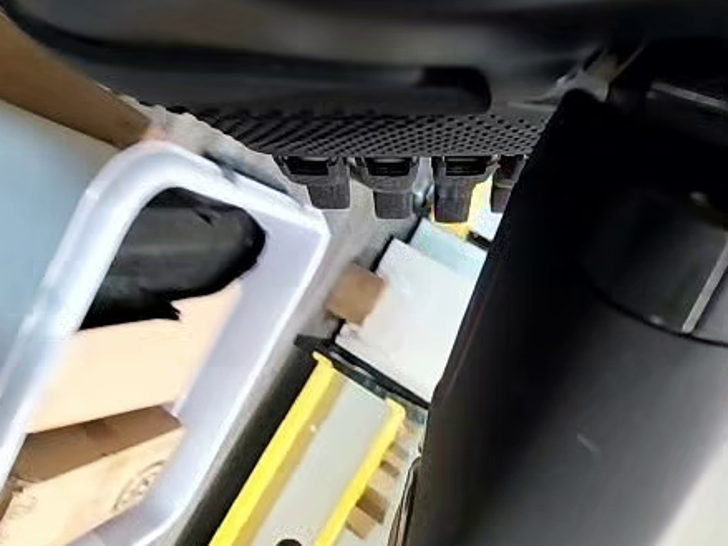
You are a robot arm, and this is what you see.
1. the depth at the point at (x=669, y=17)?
Looks like 0.042 m.
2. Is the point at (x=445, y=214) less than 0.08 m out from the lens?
no
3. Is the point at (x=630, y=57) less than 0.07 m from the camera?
yes
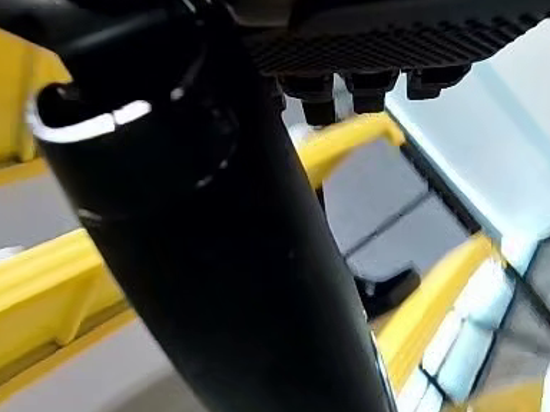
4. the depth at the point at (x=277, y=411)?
Looks like 0.065 m.
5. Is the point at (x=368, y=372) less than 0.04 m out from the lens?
no
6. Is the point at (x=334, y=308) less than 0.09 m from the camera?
yes
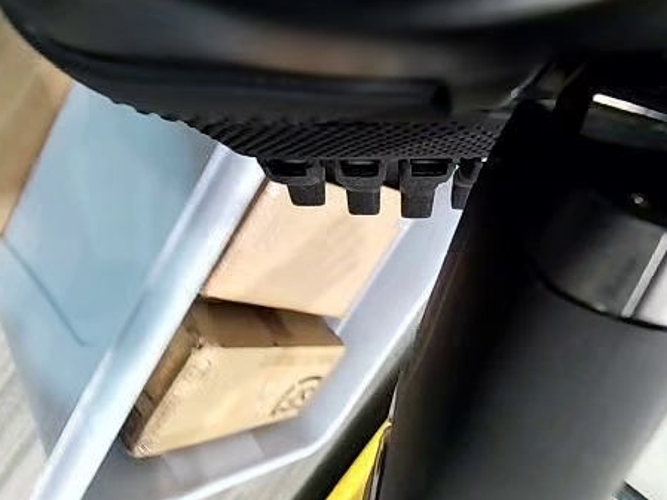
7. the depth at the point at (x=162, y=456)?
Looks like 0.486 m.
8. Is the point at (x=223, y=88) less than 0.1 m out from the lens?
yes
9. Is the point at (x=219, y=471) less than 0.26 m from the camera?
no
